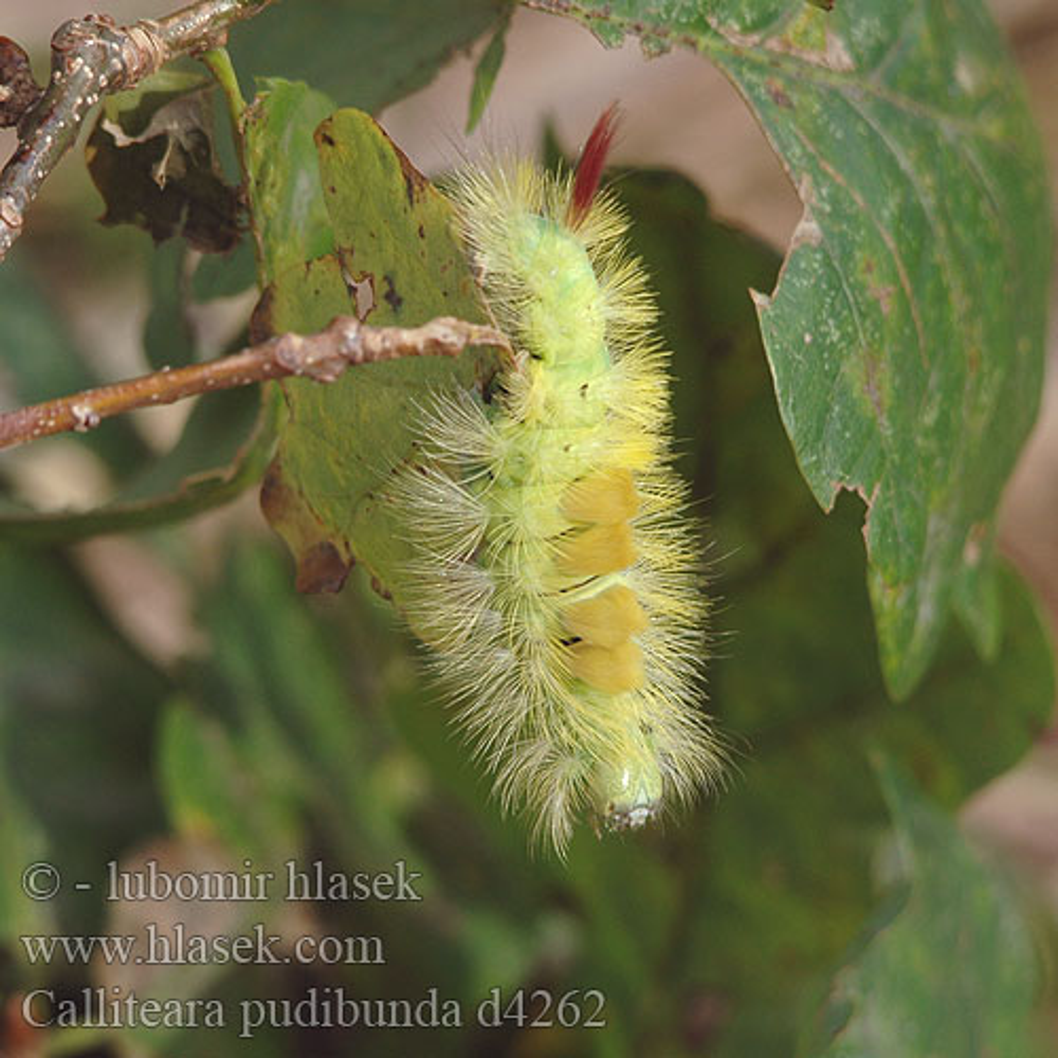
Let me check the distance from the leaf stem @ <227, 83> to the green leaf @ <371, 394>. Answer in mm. 23 mm
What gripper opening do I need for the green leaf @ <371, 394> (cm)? 1.6 cm
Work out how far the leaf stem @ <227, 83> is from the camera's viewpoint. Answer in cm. 15.0 cm
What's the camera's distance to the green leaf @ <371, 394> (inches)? 6.1 in
